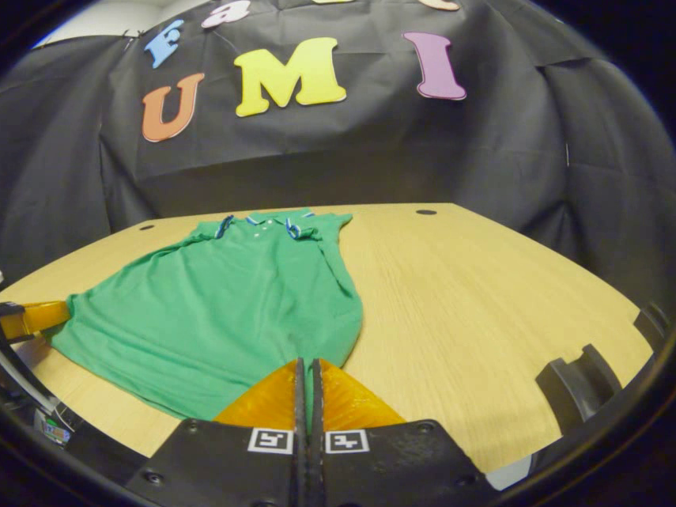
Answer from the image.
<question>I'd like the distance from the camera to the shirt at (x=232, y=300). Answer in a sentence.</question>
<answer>Seen from the camera, the shirt at (x=232, y=300) lies at a depth of 26.0 cm.</answer>
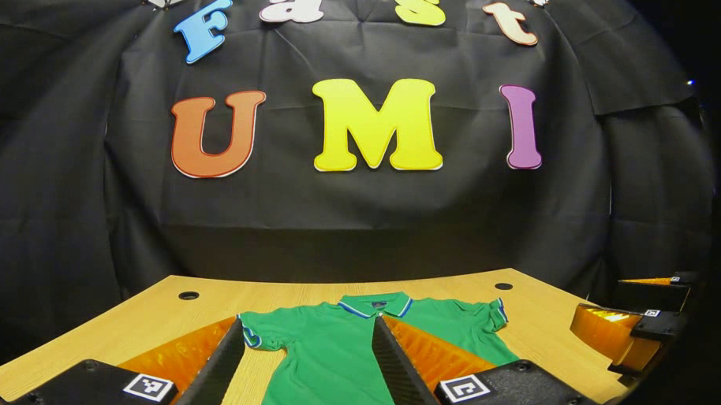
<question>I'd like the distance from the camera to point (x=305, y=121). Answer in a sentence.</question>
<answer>Seen from the camera, point (x=305, y=121) lies at a depth of 64.5 cm.</answer>
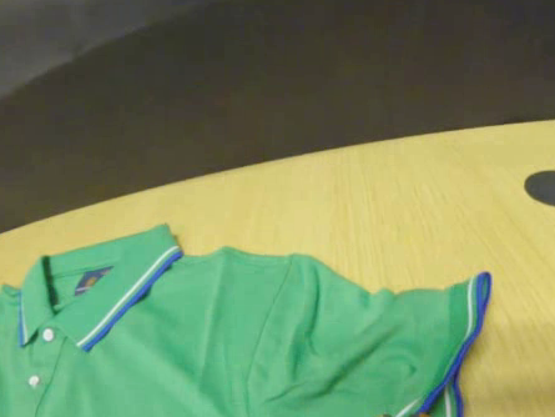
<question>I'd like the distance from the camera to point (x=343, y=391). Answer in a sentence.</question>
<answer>Seen from the camera, point (x=343, y=391) lies at a depth of 15.2 cm.</answer>
